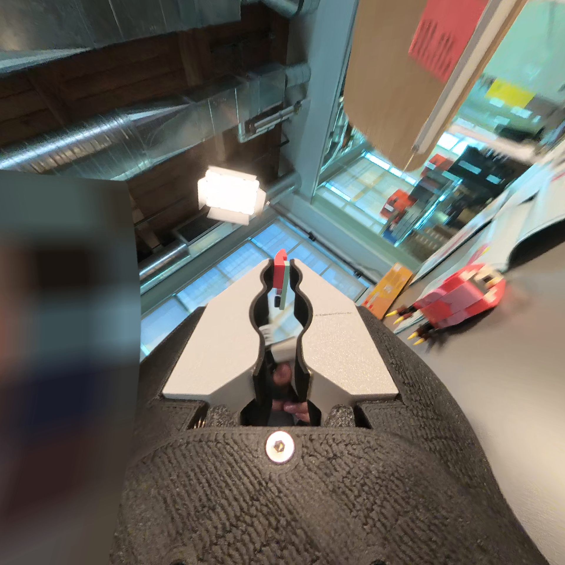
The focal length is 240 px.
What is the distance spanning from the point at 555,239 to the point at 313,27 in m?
3.443

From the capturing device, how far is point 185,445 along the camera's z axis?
0.165 feet

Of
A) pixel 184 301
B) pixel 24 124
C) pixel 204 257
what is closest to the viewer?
pixel 24 124

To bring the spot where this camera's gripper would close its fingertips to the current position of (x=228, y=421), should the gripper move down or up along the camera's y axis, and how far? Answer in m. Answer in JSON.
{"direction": "down", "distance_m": 0.047}

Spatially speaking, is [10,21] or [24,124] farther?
[24,124]

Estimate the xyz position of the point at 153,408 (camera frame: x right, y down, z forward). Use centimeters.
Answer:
(-3.3, 3.3, 6.1)

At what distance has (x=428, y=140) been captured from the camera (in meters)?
0.372

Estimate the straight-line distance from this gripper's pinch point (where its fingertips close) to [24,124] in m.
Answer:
2.884

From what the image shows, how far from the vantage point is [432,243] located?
3.561 m

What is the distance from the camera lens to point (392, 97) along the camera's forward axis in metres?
0.404

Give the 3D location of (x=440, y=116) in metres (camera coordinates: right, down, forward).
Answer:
(0.225, -0.236, 0.338)

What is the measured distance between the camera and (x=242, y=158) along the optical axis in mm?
3512

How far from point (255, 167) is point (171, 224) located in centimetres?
158.1

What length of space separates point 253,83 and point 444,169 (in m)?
4.015

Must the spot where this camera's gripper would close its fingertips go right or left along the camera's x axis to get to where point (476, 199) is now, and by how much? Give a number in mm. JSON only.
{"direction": "right", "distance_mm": 3050}

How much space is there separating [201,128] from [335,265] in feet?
8.997

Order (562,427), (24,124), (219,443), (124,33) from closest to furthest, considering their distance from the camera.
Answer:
(219,443) < (562,427) < (124,33) < (24,124)

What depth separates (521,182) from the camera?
1.334 ft

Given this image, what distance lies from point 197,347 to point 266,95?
3069mm

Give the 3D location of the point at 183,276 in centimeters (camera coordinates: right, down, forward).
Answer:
(-150.1, -8.7, 360.4)

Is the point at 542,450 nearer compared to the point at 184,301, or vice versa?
the point at 542,450

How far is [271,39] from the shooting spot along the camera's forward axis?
2772mm

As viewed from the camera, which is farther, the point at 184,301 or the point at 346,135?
the point at 346,135

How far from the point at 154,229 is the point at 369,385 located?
3.769 meters

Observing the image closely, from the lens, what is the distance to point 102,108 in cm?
210.3

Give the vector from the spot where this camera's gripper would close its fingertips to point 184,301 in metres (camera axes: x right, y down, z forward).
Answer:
(-1.455, 0.295, 3.361)

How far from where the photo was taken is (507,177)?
3.016 metres
